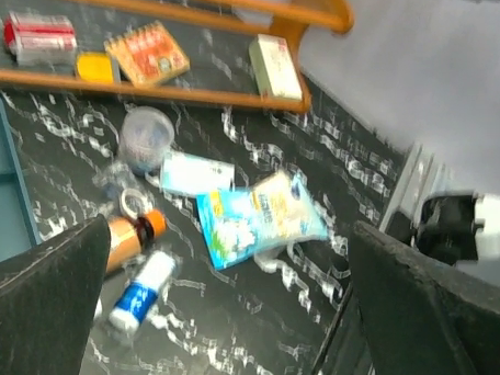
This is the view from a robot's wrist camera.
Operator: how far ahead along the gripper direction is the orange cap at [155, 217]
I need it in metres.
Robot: Still 0.181 metres.
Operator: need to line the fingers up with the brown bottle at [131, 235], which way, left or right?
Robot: Left, as far as I can tell.
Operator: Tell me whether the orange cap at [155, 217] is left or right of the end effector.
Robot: The answer is left.
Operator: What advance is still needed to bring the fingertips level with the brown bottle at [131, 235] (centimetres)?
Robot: Something like 14.9 centimetres.
